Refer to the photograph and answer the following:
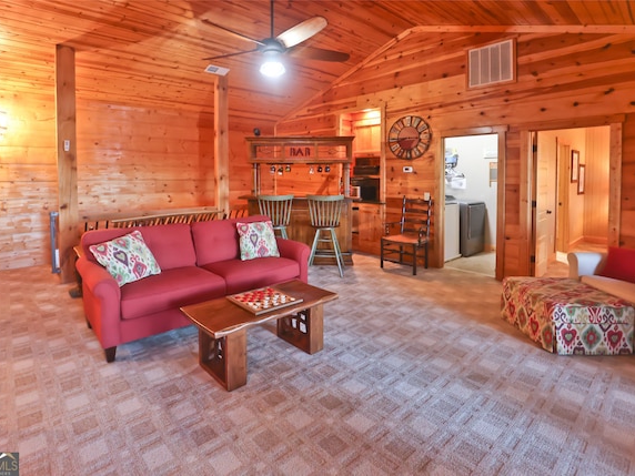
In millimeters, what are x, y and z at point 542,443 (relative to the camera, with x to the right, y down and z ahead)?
(1102, 1009, 1960)

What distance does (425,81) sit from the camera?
5554 mm

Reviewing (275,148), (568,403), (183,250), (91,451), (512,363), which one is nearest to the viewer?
(91,451)

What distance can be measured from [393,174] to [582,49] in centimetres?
272

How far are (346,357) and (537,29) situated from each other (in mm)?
4171

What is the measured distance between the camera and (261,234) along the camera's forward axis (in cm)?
399

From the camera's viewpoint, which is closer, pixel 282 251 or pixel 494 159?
pixel 282 251

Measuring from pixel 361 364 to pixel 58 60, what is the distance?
4.60 meters

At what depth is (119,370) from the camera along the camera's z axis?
2.62 meters

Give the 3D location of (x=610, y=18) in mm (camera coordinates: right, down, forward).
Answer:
(2723, -2049, 3744)

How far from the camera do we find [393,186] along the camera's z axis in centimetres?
619

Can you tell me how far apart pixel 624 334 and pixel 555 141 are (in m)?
3.23

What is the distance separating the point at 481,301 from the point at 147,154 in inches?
218

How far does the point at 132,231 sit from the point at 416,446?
2.80 metres

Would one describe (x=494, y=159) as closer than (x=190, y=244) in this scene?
No

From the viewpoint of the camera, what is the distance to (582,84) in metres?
4.21

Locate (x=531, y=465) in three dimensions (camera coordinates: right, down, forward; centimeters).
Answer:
(97, 103, 181)

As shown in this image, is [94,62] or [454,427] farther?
[94,62]

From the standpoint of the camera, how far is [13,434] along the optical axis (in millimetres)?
1944

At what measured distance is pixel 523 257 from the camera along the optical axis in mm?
4848

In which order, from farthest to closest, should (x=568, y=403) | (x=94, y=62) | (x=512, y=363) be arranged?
(x=94, y=62) → (x=512, y=363) → (x=568, y=403)

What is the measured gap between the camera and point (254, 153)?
591cm

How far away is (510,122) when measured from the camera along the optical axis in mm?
4794
